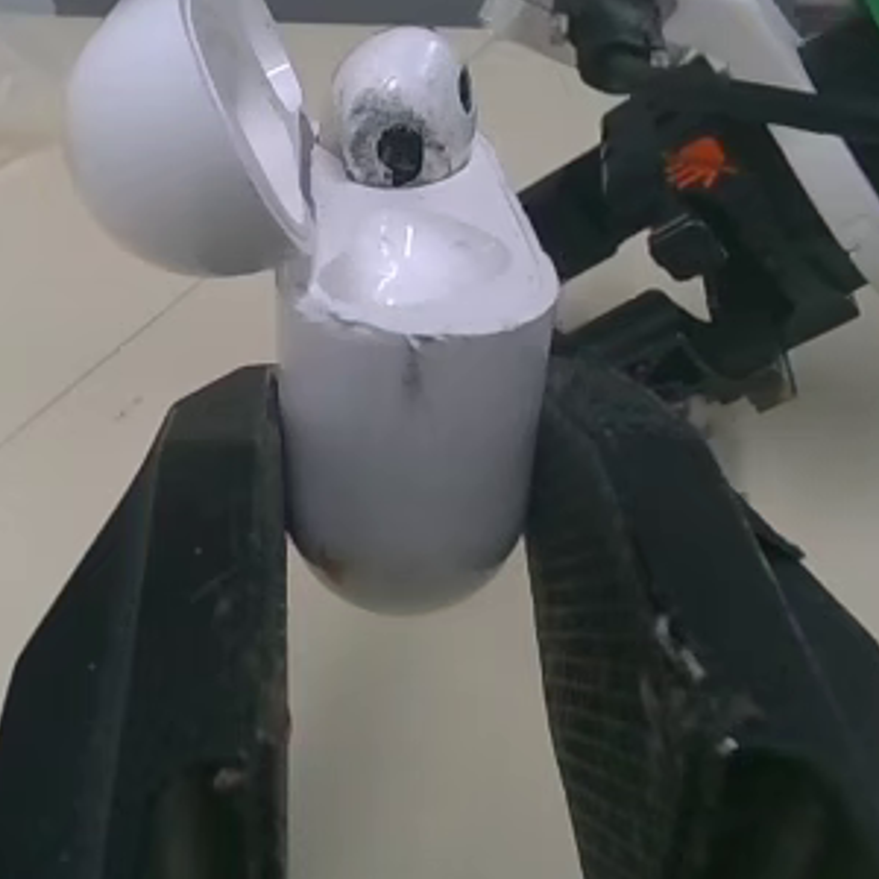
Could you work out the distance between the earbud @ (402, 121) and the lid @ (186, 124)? It comes to 1.7 cm.
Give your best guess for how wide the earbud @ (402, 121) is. Somewhere near 1.1 cm.
